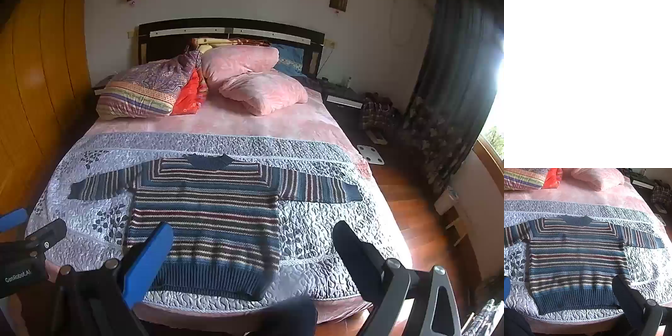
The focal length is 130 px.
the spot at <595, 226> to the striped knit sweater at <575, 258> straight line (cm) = 27.8
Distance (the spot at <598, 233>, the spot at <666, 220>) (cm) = 202.0
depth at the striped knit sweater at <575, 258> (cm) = 63.9
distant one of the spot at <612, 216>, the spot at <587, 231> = spot at <612, 216>
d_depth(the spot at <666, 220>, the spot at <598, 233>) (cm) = 129.0
